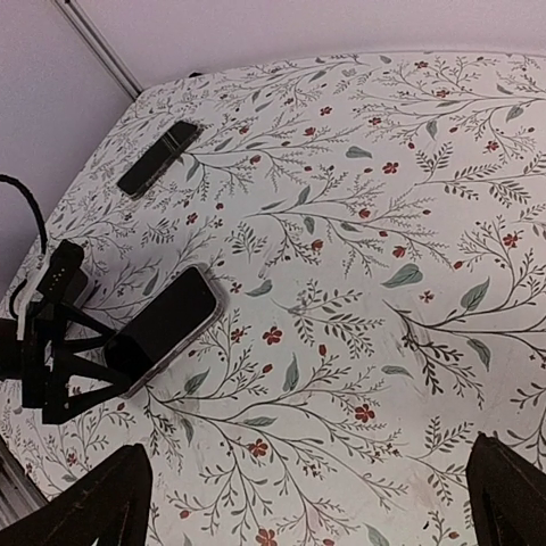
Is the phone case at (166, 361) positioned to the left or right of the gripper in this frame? left
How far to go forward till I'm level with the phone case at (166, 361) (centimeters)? approx. 22.0 cm
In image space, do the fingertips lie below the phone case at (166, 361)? yes
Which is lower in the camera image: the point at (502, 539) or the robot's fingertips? the point at (502, 539)
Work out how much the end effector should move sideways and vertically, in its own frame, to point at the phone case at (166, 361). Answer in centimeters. left: 13.2 cm; down: 14.0 cm
